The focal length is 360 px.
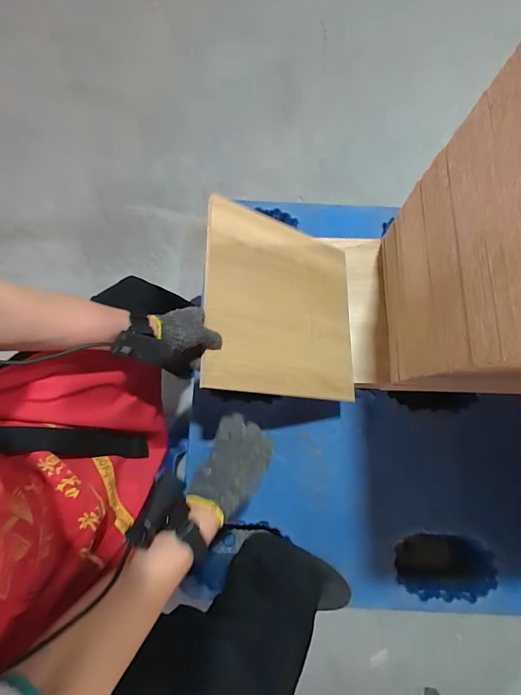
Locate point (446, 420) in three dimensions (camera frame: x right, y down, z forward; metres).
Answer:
(0.468, 0.182, 0.918)

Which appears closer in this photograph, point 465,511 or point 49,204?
point 465,511

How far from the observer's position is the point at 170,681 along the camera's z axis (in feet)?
1.44

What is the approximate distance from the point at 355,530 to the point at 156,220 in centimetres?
101.2

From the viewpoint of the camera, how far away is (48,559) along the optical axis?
1.424 feet

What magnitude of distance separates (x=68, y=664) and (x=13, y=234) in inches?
47.61

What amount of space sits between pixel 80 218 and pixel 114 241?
0.462 feet

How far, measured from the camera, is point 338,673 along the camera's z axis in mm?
900

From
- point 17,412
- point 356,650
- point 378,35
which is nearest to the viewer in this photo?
point 17,412

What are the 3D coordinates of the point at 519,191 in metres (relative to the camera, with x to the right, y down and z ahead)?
(0.301, -0.182, 0.416)

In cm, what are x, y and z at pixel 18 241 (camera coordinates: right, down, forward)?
(-75.6, -33.4, 113.7)

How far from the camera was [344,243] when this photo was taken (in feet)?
2.94

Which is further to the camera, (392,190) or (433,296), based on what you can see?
(392,190)

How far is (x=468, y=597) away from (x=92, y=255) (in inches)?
51.33

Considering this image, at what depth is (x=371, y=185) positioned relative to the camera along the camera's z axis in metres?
1.21

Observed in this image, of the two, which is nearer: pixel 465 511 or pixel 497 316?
pixel 497 316

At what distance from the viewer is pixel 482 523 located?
878mm

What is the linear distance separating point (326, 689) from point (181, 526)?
80.1 centimetres

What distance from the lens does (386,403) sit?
91.8 cm

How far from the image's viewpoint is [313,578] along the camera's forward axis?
72.5cm

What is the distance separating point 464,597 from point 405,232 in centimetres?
80.8

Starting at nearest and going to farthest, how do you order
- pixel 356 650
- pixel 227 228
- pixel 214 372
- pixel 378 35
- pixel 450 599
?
1. pixel 214 372
2. pixel 227 228
3. pixel 450 599
4. pixel 356 650
5. pixel 378 35

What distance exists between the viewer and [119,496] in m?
0.57
